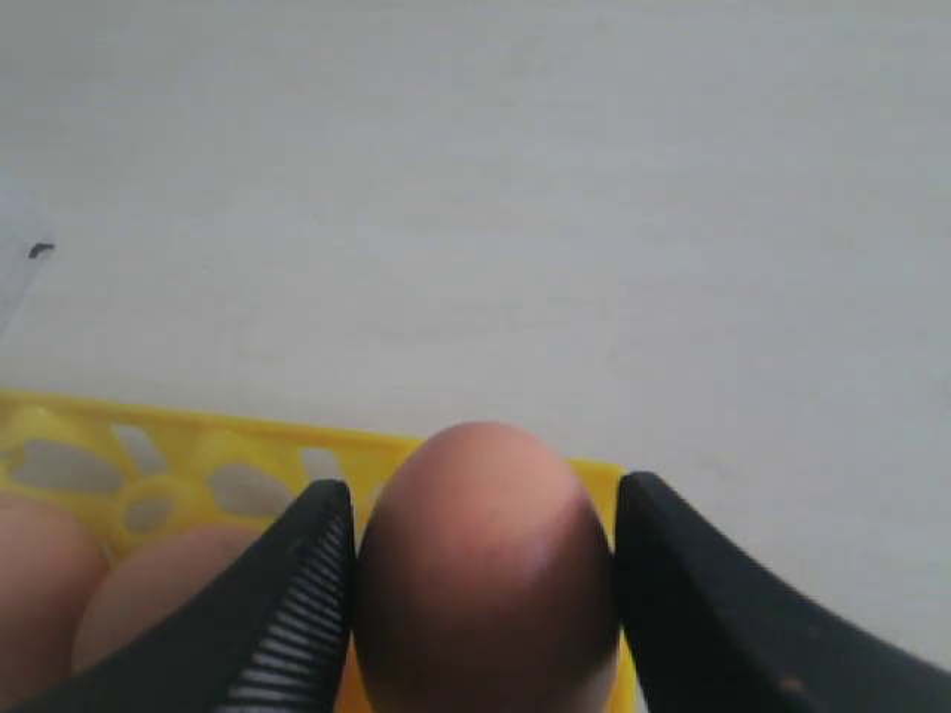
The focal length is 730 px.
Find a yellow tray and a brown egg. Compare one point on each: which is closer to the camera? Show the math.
Yellow tray: at (226, 471), depth ≈ 16.9 cm
Brown egg: at (483, 615), depth ≈ 9.4 cm
Depths: 9.4 < 16.9
Answer: brown egg
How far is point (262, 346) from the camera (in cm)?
22.3
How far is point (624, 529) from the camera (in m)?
0.110
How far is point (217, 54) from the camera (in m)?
0.295
